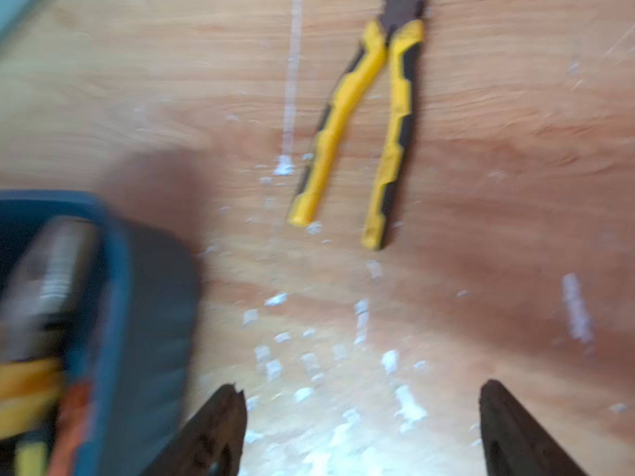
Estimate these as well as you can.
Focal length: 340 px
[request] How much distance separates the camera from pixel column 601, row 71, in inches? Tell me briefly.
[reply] Pixel column 601, row 71 lies at roughly 6.0in from the camera.
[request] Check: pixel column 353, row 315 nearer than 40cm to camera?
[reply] yes
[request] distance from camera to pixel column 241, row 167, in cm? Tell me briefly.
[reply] Measured from the camera, pixel column 241, row 167 is 23.7cm away.
